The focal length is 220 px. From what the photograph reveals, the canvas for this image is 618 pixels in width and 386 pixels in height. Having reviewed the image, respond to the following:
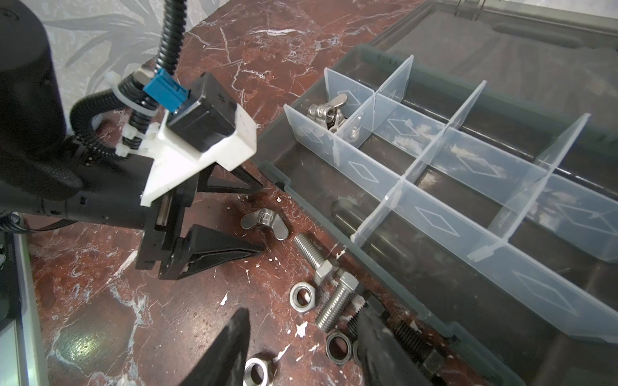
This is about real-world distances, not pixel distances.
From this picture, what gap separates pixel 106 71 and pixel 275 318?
654mm

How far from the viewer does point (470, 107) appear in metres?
0.215

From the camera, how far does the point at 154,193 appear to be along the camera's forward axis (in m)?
0.154

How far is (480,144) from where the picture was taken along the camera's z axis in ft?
0.570

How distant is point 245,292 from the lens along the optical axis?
0.220 metres

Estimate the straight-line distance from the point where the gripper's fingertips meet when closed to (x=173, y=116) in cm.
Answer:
11.5

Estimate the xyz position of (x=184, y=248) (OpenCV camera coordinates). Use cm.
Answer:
(-8.9, 3.9, 16.7)

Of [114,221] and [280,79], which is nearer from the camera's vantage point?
[114,221]

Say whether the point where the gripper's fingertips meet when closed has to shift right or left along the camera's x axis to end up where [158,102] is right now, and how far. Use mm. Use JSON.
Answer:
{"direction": "left", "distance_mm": 74}

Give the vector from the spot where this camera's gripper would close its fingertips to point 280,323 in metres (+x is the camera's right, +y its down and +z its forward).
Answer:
(-0.018, 0.061, 0.107)

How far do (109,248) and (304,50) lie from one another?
0.404 metres

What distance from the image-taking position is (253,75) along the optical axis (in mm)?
379

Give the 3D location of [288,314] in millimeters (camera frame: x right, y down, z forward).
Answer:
(-12, 104, 202)

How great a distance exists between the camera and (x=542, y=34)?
0.906 ft

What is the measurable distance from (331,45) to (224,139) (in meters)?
0.331

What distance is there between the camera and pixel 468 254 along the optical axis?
0.582ft

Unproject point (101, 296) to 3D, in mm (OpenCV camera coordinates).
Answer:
(-232, 111, 252)

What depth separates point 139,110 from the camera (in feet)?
0.395

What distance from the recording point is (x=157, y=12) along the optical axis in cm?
52.0

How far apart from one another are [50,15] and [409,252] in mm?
728

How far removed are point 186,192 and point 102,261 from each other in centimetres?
20.2

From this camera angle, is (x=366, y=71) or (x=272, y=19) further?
(x=272, y=19)

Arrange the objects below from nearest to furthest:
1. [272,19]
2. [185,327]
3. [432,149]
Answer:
1. [432,149]
2. [185,327]
3. [272,19]

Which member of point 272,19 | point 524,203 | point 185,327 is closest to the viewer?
point 524,203

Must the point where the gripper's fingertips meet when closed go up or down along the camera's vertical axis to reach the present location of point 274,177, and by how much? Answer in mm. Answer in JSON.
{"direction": "up", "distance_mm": 66}

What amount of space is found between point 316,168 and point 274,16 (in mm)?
376

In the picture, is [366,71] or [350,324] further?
[366,71]
